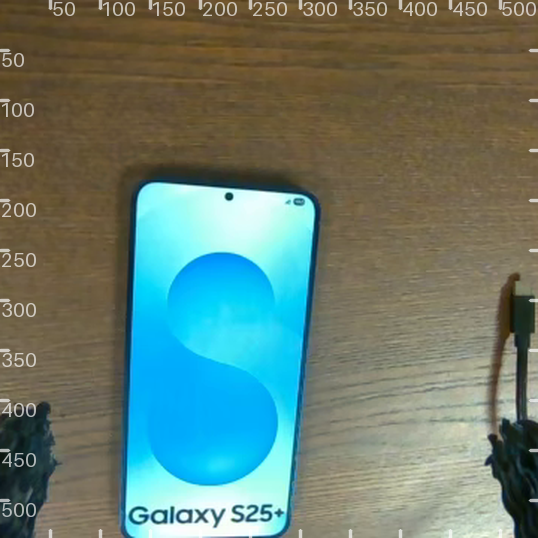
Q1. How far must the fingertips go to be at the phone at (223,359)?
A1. Straight-line range from the fingertips to the phone at (223,359): 4.5 in.

